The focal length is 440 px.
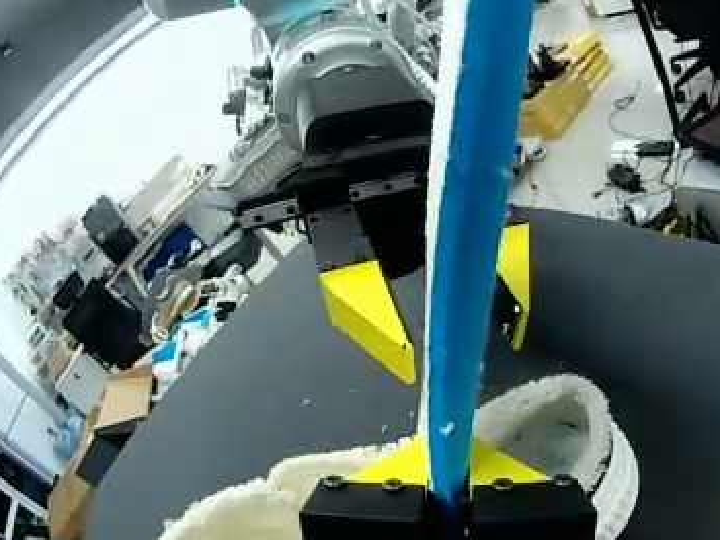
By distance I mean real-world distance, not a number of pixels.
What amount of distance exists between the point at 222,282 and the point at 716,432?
1408mm

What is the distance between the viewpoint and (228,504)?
5.23 inches

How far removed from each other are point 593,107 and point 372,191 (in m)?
2.349

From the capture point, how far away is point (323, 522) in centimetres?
7.4

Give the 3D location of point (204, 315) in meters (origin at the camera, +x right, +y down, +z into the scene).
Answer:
(-0.497, 0.136, 1.305)

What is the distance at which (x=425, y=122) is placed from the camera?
202mm

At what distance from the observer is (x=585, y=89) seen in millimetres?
2060

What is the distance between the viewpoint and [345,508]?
0.076 m

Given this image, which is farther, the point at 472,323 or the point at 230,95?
the point at 230,95

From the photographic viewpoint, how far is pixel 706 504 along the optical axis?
0.379 feet

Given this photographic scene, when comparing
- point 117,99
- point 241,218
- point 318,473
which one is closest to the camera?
point 318,473

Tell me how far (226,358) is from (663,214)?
1.315 metres

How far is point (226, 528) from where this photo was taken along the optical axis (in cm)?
13.1

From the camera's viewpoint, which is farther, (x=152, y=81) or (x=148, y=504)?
(x=152, y=81)

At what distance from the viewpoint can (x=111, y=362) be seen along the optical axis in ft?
10.354

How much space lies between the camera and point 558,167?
5.867 ft

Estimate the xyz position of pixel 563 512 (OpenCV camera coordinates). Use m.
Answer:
(0.036, 0.046, 0.066)

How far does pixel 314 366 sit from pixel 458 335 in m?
0.333

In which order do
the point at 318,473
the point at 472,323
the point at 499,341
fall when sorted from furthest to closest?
the point at 499,341, the point at 318,473, the point at 472,323

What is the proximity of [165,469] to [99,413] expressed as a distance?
47.02 inches

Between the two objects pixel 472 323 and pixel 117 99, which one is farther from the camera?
pixel 117 99

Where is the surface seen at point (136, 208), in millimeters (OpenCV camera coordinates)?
(-2354, -632, 4060)

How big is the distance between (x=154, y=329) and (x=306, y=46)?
1.382 m
